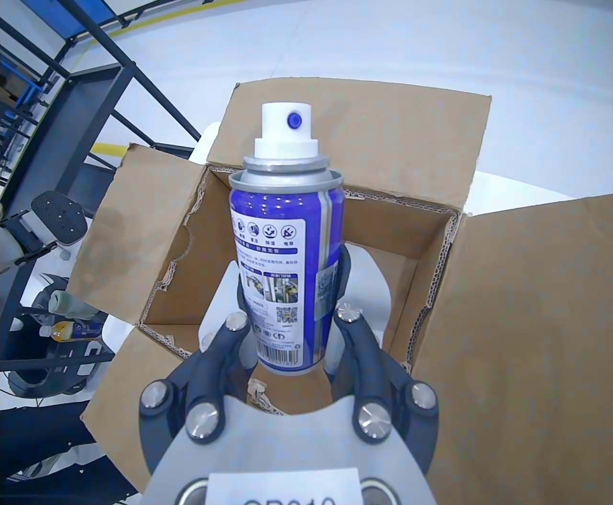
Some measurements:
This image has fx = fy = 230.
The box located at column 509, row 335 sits 14.0 cm from the camera.
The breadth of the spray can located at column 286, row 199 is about 4.1 cm.
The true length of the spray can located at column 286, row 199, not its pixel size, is 11.2 cm.
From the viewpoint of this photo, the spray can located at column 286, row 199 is 7.4 cm away.
